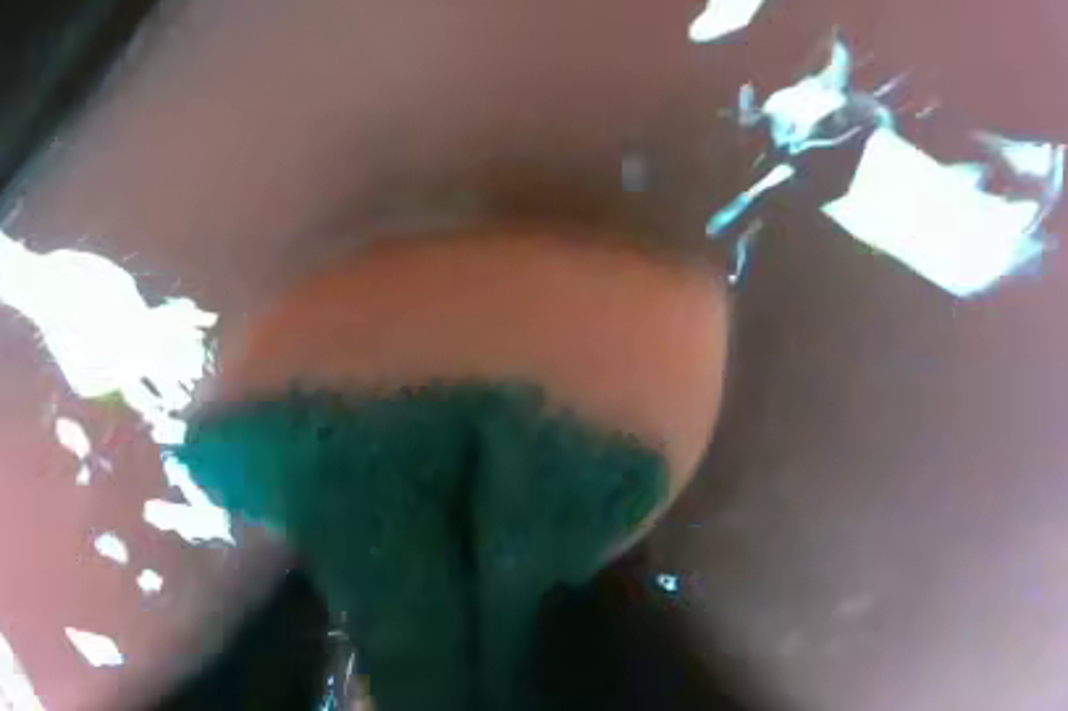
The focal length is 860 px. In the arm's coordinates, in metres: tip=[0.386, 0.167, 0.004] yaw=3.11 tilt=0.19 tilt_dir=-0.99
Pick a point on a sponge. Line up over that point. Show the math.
Sponge: pixel (455, 426)
Where the gripper would land: (452, 524)
Error right in the picture ≈ 0.002 m
Error up in the picture ≈ 0.026 m
Picture right, in the arm's axes = (cos(yaw), sin(yaw)) = (cos(3.11), sin(3.11)) = (-1.000, 0.032)
Picture up, in the arm's axes = (-sin(yaw), cos(yaw)) = (-0.032, -1.000)
Move = error right × picture right + error up × picture up = 0.002 × (-1.000, 0.032) + 0.026 × (-0.032, -1.000) = (-0.003, -0.026) m
Target = tip + move = (0.386, 0.167) + (-0.003, -0.026) = (0.383, 0.141) m
Length of the move = √((-0.003)² + (-0.026)²) = 0.026 m
Lined up before the move (within 0.02 m)? 0.026 ≥ 0.02, so no
